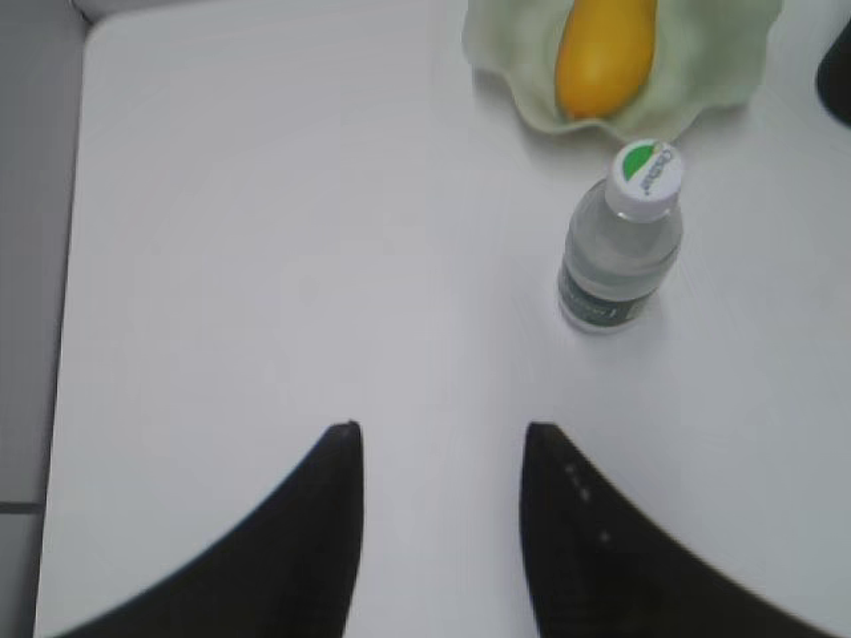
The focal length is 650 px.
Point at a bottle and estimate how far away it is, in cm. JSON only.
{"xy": [620, 241], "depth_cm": 32.6}
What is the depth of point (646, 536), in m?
0.081
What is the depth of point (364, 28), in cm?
53.3
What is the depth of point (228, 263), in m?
0.487
